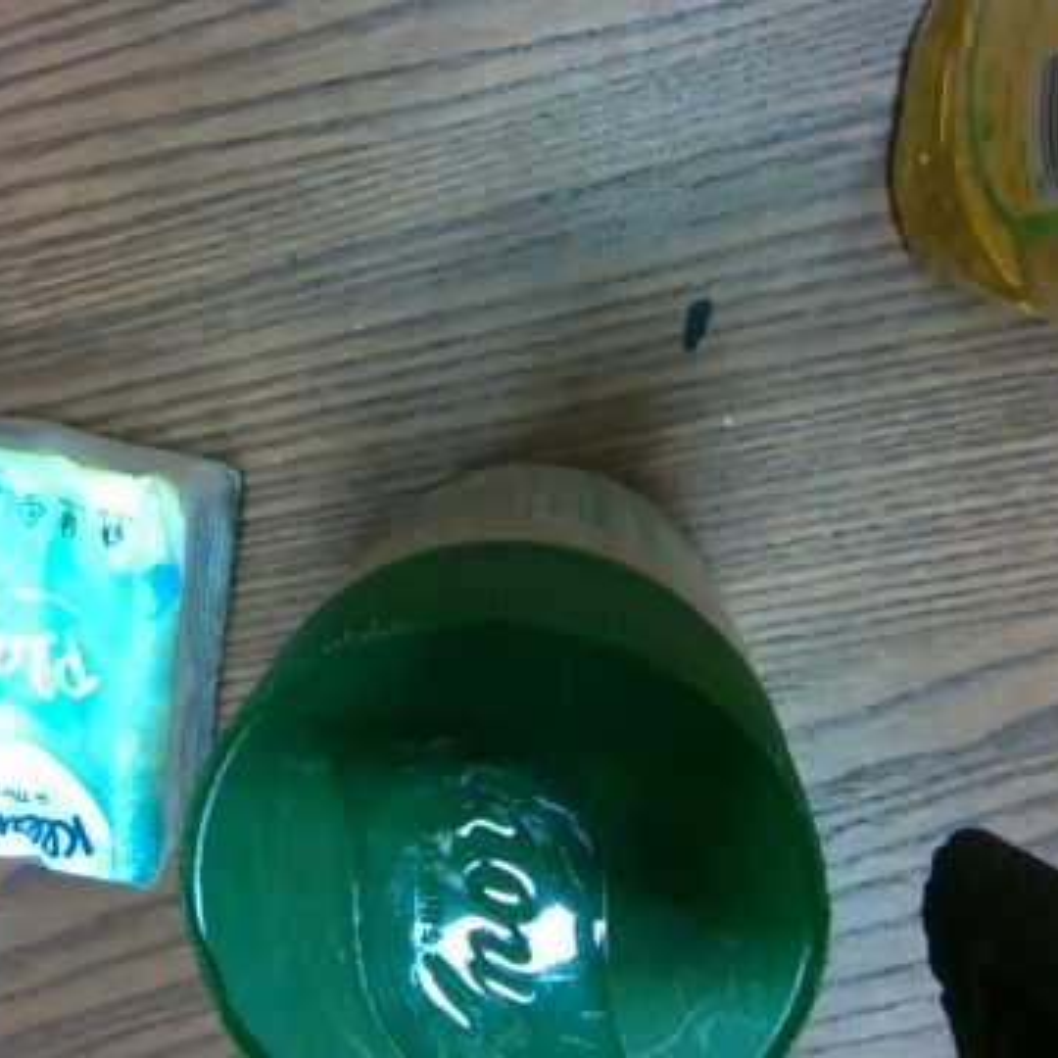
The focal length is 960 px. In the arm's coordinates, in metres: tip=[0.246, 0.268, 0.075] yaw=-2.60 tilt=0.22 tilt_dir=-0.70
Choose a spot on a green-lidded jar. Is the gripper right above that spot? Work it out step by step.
Green-lidded jar: pixel (506, 865)
Going straight down, the gripper lands at: (474, 875)
Offset right in the image ≈ 0.003 m
Offset up in the image ≈ 0.003 m
Image right, in the arm's axes = (cos(yaw), sin(yaw)) = (cos(-2.60), sin(-2.60)) = (-0.857, -0.516)
Image up, in the arm's axes = (-sin(yaw), cos(yaw)) = (0.516, -0.857)
Move = offset right · image right + offset up · image up = 0.003 · (-0.857, -0.516) + 0.003 · (0.516, -0.857) = (-0.001, -0.004) m
Target = tip + move = (0.246, 0.268) + (-0.001, -0.004) = (0.245, 0.264) m
Length of the move = √((-0.001)² + (-0.004)²) = 0.004 m
Lined up (within 0.02 m)? 0.004 < 0.02, so yes
